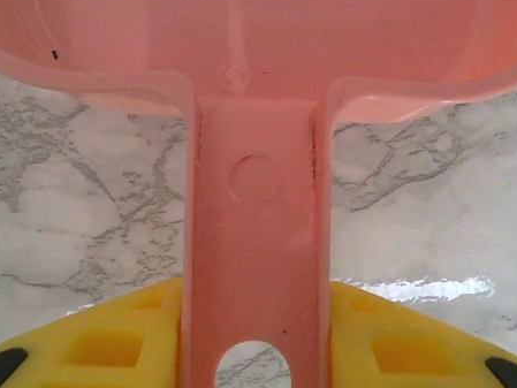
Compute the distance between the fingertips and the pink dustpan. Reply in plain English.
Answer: Close to 75 mm.
